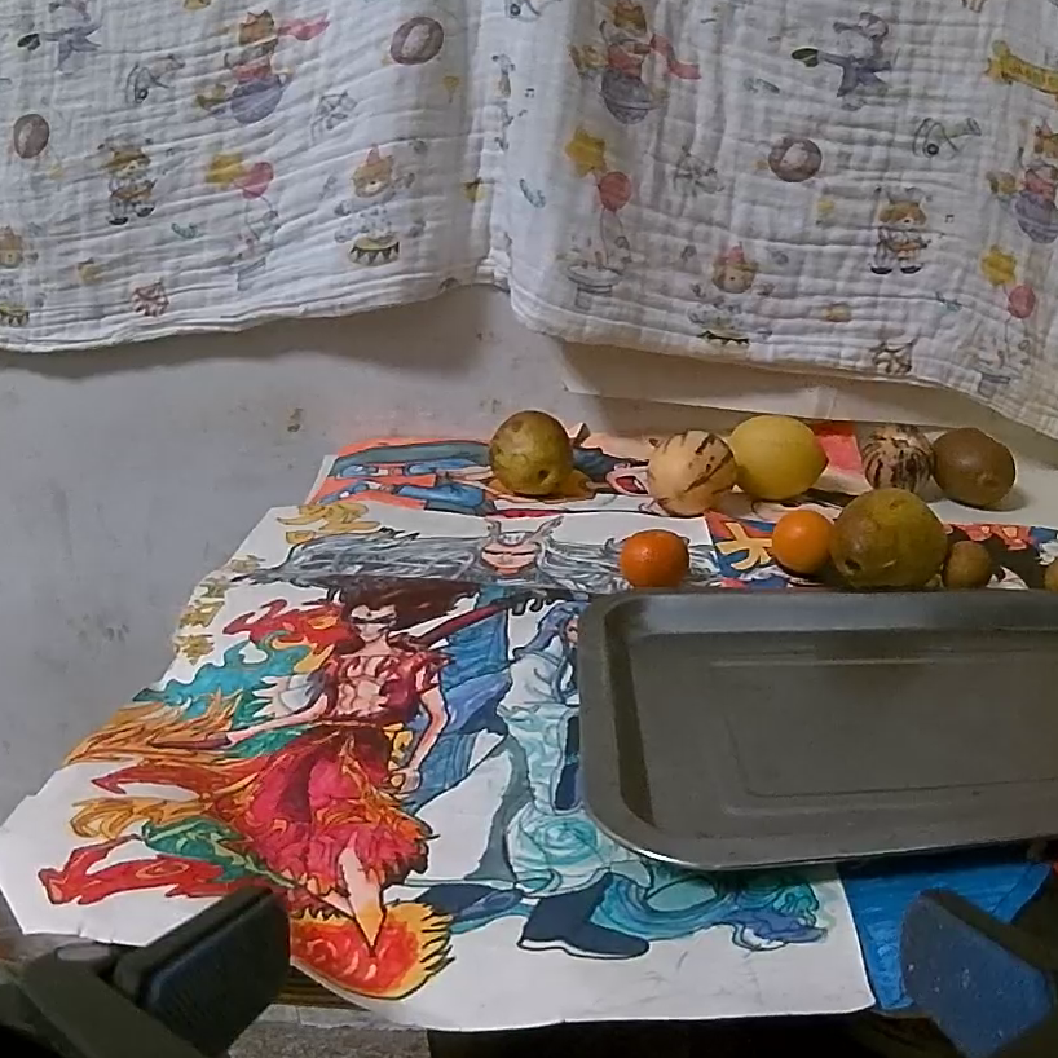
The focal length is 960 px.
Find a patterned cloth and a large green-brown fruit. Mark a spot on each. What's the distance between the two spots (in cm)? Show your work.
Patterned cloth: at (726, 60), depth ≈ 54.1 cm
Large green-brown fruit: at (891, 539), depth ≈ 42.7 cm
Offset across the image ≈ 34.6 cm
Depth offset = 54.1 − 42.7 = 11.4 cm
Total distance = √(offset across the image² + depth offset²) = √(34.6² + 11.4²) = 36.4 cm
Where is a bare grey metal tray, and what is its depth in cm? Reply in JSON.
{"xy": [748, 726], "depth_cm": 35.4}
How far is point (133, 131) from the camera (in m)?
0.556
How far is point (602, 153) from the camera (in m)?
0.541
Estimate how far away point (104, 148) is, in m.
0.559
